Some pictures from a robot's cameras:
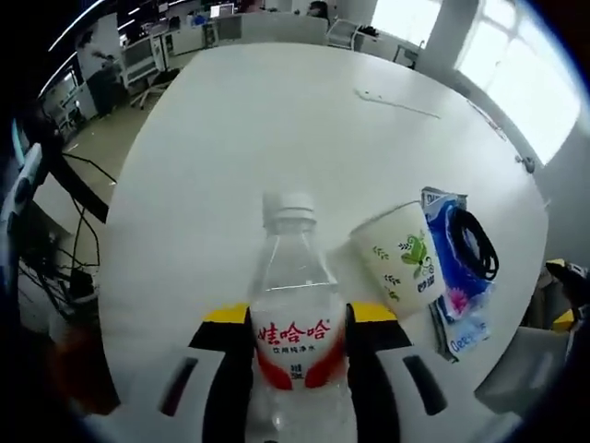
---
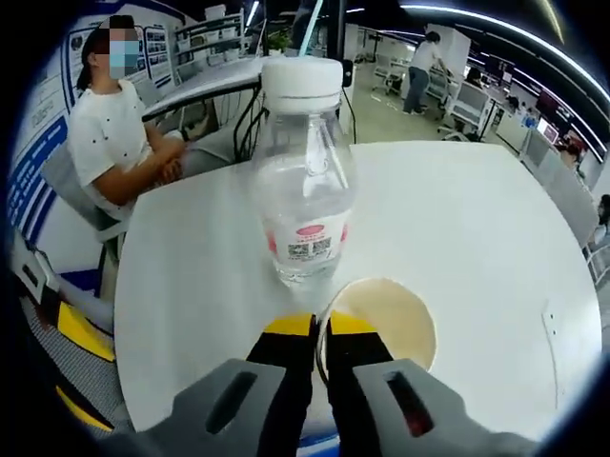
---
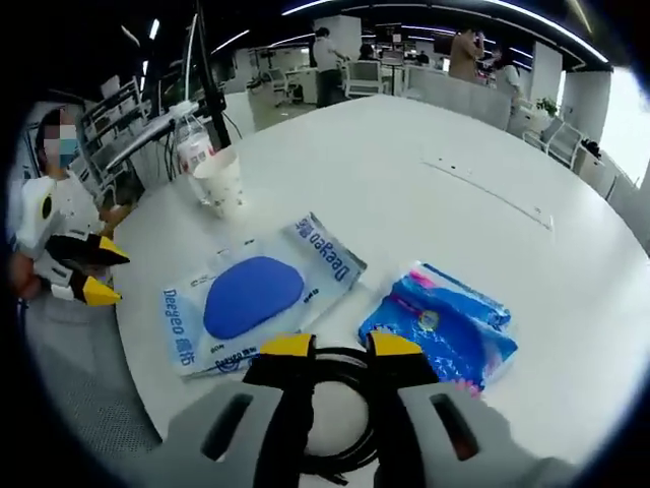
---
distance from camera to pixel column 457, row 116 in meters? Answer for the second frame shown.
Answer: 1.755 meters.
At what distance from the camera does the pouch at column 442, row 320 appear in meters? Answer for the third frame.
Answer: 0.160 meters.
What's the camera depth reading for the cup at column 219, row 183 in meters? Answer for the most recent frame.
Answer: 0.236 meters.
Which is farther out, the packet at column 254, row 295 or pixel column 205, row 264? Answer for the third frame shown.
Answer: Pixel column 205, row 264.
